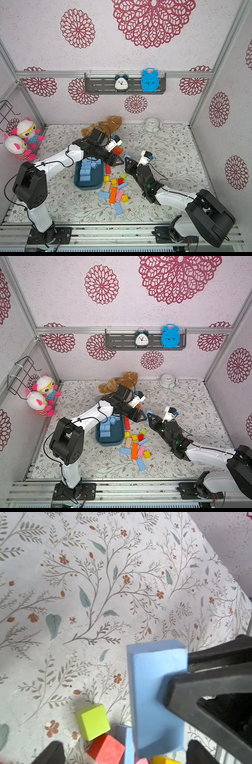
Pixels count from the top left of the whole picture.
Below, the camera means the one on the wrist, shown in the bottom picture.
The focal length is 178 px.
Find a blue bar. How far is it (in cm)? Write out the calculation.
Pixel: (151, 689)
Endpoints: (156, 641), (163, 754)
Span in the image = √((163 − 156)² + (754 − 641)²) = 113 px
Real span ≈ 6.2 cm
Depth = focal length × real span / span in the image = 178 × 6.2 / 113 = 9.8 cm
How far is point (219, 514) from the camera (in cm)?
49.7
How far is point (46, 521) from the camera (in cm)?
25.1
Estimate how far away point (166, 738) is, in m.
0.102
